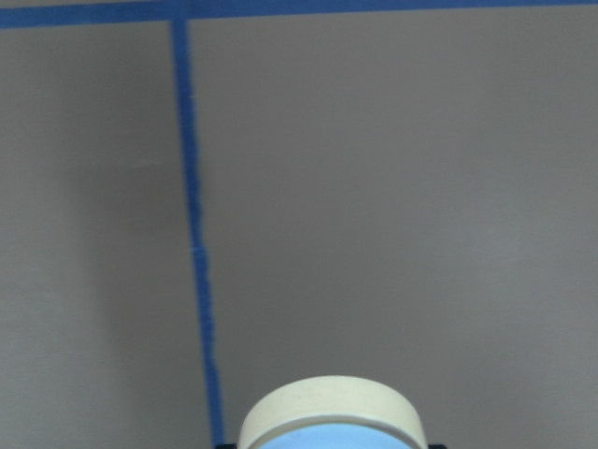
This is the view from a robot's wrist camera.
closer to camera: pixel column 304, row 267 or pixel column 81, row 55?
pixel column 81, row 55
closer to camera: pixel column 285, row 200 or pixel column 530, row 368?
pixel column 285, row 200
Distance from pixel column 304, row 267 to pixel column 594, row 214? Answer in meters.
0.197
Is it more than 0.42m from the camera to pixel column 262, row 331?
no
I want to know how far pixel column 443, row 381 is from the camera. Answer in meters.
0.325
